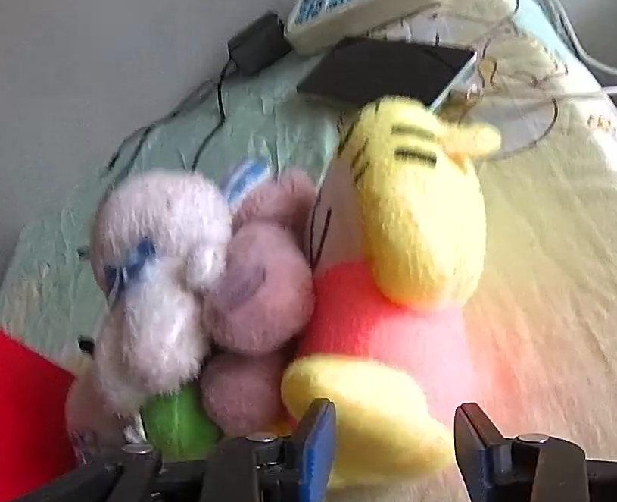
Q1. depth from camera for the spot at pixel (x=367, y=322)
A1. That's 201mm.

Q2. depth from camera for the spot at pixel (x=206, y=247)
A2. That's 229mm.

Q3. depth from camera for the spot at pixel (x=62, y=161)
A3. That's 722mm.

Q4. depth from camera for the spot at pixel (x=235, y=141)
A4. That's 515mm.

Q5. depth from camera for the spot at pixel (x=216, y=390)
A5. That's 229mm.

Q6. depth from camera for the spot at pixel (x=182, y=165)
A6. That's 561mm.

